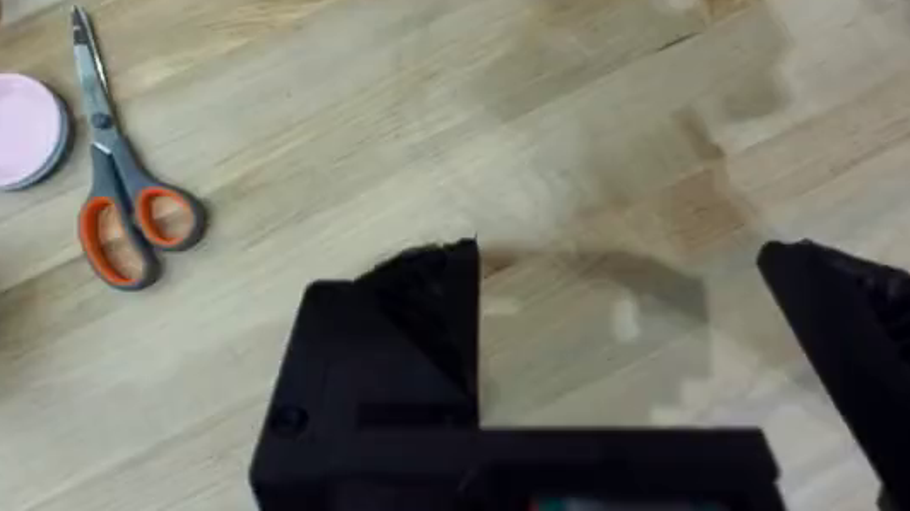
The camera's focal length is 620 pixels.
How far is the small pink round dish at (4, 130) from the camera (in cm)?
43.5
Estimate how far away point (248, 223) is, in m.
0.427
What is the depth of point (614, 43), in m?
0.447
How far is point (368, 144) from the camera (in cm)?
43.6
